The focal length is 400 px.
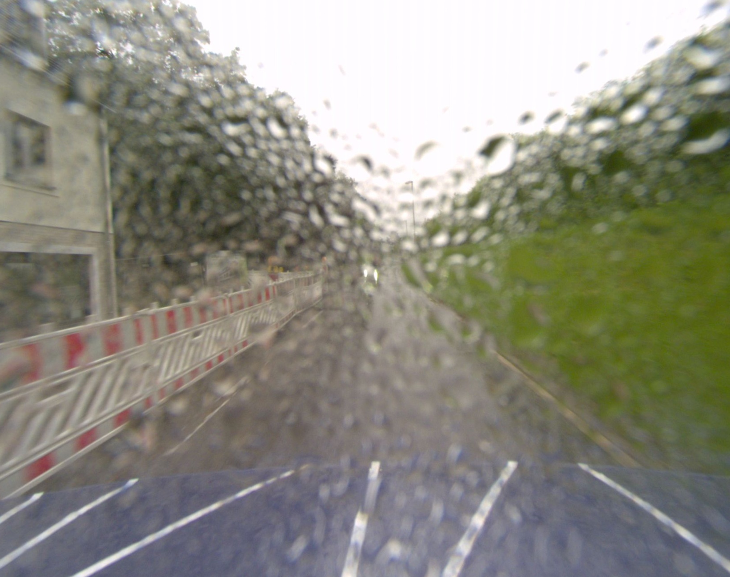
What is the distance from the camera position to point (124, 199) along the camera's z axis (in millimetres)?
17653

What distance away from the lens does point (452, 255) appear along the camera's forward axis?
2314 centimetres

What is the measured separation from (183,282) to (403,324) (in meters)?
13.6

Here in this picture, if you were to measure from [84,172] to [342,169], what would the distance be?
48351 millimetres

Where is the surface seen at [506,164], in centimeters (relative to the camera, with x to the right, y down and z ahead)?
(600, -521, 1655)

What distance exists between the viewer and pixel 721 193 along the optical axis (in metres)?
6.56

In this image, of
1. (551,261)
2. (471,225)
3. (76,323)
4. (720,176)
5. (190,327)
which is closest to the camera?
(190,327)

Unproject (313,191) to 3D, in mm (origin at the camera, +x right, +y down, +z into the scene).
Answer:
(-3274, -6345, 26043)

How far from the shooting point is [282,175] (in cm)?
2299

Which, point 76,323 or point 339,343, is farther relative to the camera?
point 76,323

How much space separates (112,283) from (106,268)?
0.52 meters

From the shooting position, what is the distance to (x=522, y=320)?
288 inches

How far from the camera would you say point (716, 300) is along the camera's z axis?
4.04 m

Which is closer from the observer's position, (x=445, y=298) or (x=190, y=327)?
(x=190, y=327)

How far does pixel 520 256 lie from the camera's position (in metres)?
10.8

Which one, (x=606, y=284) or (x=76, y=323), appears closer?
(x=606, y=284)

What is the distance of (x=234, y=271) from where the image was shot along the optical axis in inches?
649

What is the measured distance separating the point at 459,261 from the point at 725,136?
1336 cm

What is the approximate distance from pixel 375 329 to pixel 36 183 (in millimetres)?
7728

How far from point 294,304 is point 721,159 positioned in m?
9.10

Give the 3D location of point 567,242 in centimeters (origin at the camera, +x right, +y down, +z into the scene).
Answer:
(461, -105, 900)

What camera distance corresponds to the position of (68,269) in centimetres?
968

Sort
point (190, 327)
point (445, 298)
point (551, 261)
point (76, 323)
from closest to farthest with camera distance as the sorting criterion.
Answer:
point (190, 327), point (551, 261), point (76, 323), point (445, 298)
